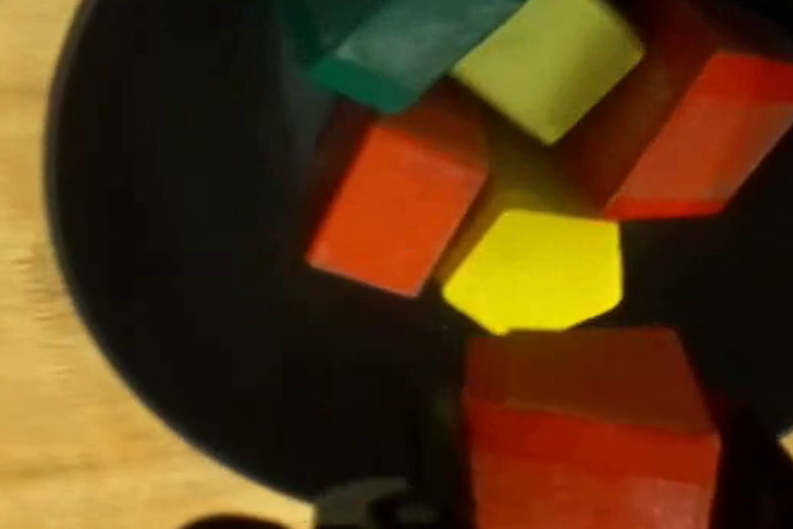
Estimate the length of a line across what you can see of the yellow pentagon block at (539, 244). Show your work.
Real span ≈ 3.6 cm
Edges: (469, 217), (622, 277)
Apparent span = √((622 − 469)² + (277 − 217)²) = 164 px
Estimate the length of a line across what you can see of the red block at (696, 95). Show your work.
Real span ≈ 4.6 cm
Edges: (628, 218), (743, 12)
Apparent span = √((743 − 628)² + (218 − 12)²) = 236 px
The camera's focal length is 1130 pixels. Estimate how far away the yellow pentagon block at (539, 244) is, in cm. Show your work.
Depth = focal length × real span / apparent span = 1130 × 3.6 / 164 = 24.8 cm
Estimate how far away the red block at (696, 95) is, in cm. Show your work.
Depth = focal length × real span / apparent span = 1130 × 4.6 / 236 = 22.0 cm
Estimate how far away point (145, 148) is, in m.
0.225
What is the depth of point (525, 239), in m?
0.238
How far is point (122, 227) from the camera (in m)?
0.224
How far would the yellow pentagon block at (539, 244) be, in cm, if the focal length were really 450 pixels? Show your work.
Depth = focal length × real span / apparent span = 450 × 3.6 / 164 = 9.9 cm
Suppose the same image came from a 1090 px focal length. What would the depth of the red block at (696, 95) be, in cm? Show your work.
Depth = focal length × real span / apparent span = 1090 × 4.6 / 236 = 21.2 cm
